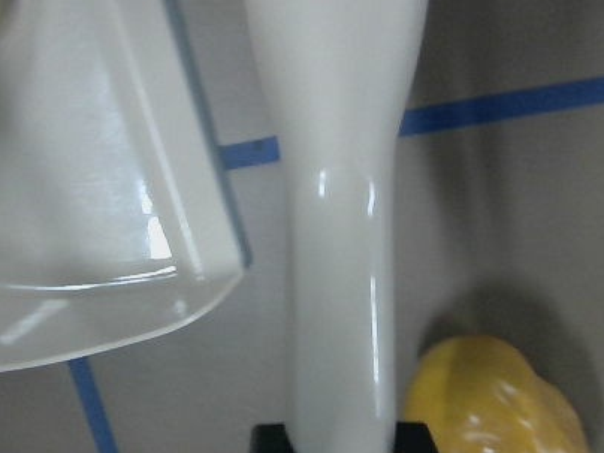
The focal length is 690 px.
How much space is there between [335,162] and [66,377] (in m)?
0.223

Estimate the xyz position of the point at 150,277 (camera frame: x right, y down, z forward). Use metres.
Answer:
(-0.063, 0.021, 0.287)

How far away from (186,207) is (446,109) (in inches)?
4.26

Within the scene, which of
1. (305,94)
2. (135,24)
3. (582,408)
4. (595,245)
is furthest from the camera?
(582,408)

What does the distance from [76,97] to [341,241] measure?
16.2cm

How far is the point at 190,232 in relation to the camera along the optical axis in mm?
280

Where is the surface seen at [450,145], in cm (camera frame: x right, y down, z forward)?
(5.7, -3.1, 26.3)

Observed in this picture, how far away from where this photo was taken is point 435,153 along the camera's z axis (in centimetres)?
26.5

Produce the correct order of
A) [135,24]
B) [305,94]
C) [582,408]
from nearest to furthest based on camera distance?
[305,94], [135,24], [582,408]

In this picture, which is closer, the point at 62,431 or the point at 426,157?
the point at 426,157

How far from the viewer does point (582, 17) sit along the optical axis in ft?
0.800

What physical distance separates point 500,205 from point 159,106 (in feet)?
0.450

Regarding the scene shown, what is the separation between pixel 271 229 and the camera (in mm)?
279

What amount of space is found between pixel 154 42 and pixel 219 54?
2.4cm

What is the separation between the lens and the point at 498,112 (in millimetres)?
258

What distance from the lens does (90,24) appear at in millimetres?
249

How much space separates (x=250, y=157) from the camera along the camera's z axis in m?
0.268

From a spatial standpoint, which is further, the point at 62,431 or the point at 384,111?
the point at 62,431

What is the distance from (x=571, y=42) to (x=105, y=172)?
7.13 inches

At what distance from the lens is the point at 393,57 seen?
0.136 meters

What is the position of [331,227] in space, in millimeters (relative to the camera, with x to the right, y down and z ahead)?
(6, 0, 138)

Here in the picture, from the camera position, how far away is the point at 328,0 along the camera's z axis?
0.130 metres

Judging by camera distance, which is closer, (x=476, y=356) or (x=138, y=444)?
(x=476, y=356)
